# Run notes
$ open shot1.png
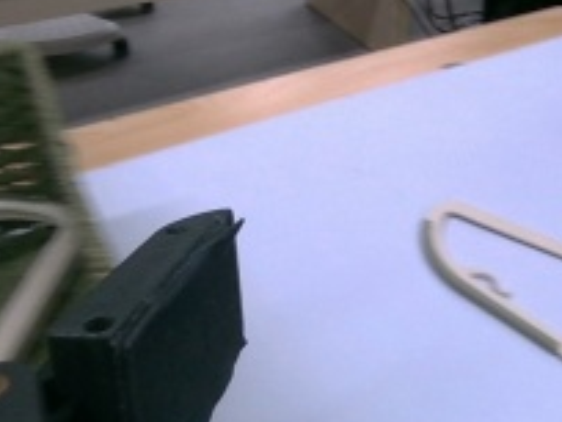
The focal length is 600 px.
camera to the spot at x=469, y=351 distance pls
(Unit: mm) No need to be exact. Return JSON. {"result_mm": 304}
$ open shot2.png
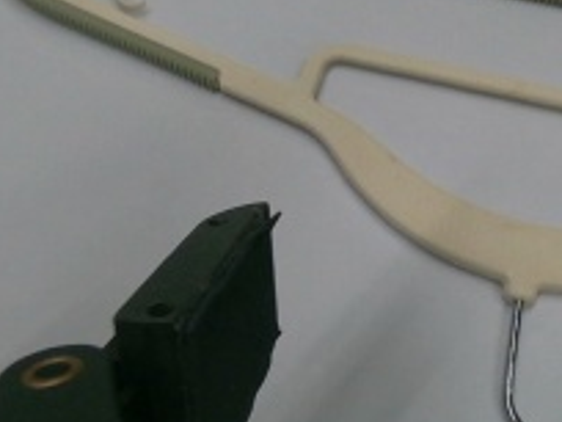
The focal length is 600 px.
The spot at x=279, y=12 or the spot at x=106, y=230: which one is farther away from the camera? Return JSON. {"result": "spot at x=279, y=12"}
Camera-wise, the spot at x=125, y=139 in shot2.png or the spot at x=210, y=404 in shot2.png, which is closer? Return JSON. {"result": "spot at x=210, y=404 in shot2.png"}
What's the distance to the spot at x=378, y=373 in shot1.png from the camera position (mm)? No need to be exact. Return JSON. {"result_mm": 300}
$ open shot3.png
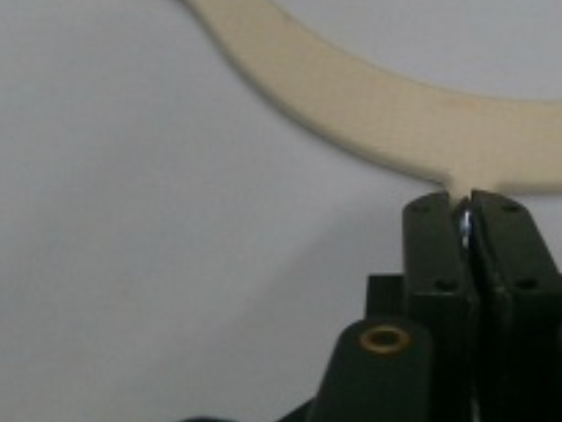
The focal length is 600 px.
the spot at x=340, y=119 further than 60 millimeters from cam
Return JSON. {"result": true}
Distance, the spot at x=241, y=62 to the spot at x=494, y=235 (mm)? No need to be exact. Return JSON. {"result_mm": 67}
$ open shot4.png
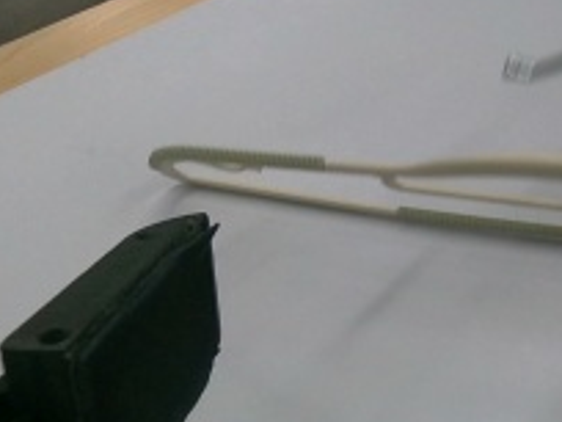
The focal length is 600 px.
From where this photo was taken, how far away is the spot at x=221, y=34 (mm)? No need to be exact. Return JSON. {"result_mm": 469}
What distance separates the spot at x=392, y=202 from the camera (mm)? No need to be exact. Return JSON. {"result_mm": 333}
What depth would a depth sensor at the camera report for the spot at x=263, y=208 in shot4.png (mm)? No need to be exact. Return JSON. {"result_mm": 344}
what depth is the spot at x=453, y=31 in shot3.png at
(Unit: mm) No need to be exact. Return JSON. {"result_mm": 121}
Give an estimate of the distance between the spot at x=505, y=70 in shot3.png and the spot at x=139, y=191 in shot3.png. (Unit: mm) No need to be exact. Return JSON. {"result_mm": 76}
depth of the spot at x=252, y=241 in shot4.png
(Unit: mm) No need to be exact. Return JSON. {"result_mm": 329}
